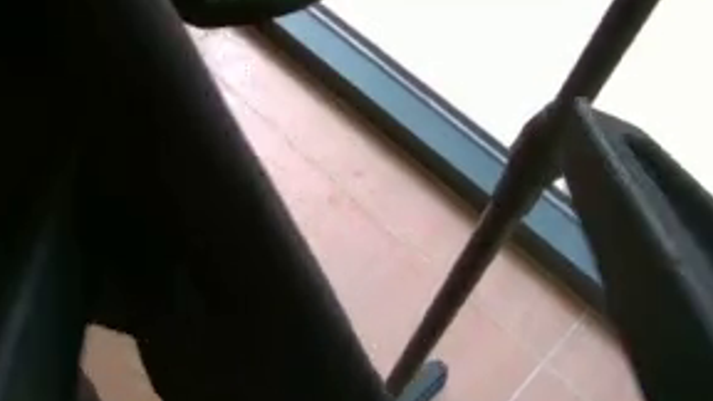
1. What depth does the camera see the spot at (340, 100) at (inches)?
60.4 in
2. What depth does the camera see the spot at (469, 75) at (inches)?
61.3 in
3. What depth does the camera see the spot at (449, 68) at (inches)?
61.9 in
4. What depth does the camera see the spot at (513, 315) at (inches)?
53.3 in
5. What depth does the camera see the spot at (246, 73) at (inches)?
60.4 in
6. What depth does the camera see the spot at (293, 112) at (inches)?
59.2 in
